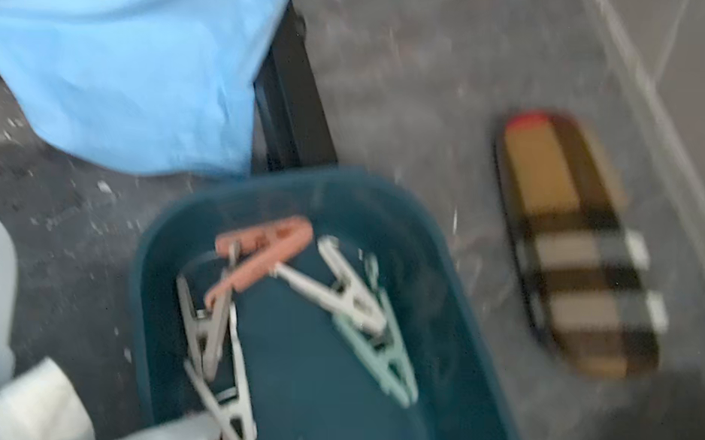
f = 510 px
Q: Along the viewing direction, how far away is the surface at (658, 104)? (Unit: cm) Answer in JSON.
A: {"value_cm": 53.7}
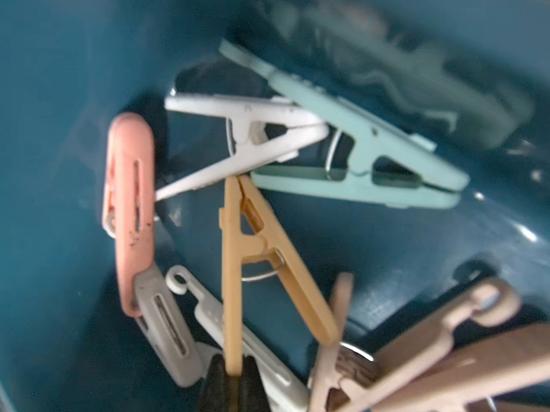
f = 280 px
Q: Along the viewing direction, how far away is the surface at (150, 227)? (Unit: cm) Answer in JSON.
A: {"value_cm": 11.0}
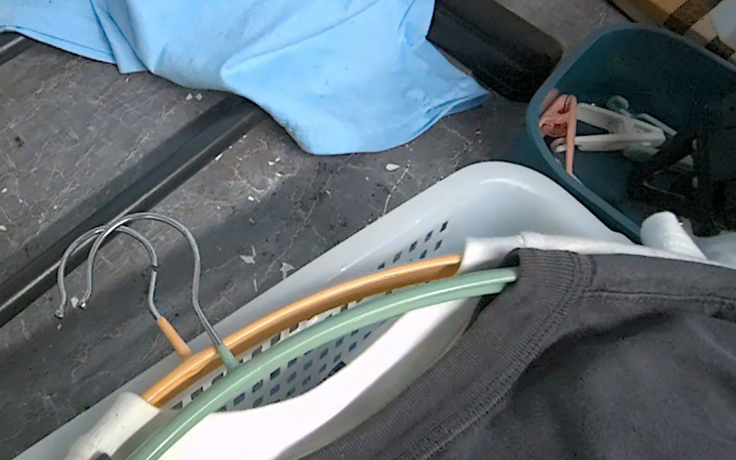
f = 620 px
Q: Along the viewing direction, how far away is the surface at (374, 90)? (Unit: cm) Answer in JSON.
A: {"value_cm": 47.3}
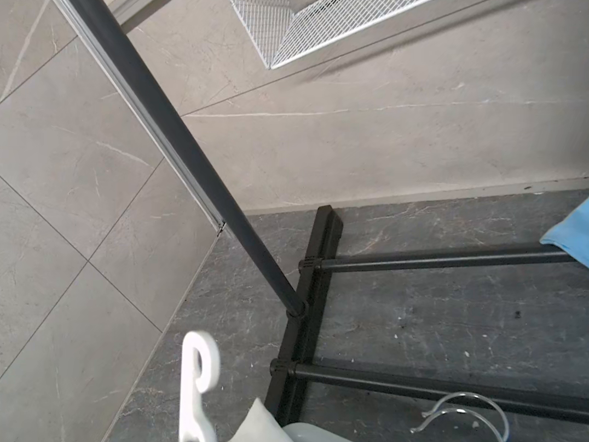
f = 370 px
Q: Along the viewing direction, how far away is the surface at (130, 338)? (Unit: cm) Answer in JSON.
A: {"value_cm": 63.8}
